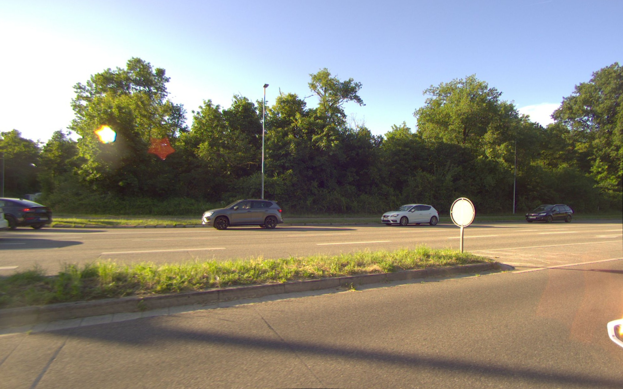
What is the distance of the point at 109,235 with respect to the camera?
12.1 m

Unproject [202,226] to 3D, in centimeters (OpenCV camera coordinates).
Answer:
(-605, 156, 1743)

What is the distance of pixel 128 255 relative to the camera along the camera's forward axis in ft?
25.2

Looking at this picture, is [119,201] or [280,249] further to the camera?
[119,201]

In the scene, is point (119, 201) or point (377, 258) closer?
point (377, 258)

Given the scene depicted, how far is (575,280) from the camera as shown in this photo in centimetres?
619

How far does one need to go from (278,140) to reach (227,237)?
60.8ft

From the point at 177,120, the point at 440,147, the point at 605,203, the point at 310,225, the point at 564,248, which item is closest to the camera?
the point at 564,248

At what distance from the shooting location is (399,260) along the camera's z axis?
261 inches

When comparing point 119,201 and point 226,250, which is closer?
point 226,250

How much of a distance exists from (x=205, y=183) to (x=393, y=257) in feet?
87.4

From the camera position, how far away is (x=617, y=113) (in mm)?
46680

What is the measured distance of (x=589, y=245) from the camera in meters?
10.8

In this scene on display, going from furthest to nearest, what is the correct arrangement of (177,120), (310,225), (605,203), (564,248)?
1. (605,203)
2. (177,120)
3. (310,225)
4. (564,248)

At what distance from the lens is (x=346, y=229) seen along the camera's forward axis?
52.5 ft

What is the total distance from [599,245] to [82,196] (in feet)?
105

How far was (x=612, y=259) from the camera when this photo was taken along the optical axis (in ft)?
27.4

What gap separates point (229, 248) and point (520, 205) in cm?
4039

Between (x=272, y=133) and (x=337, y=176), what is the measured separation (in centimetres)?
838

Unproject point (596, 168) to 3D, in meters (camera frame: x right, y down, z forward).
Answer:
(43.41, -4.19, 49.15)

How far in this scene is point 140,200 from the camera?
24735 mm

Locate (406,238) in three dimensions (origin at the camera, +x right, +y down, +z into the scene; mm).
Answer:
(3537, 1541, 12264)

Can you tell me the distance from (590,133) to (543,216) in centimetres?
3563
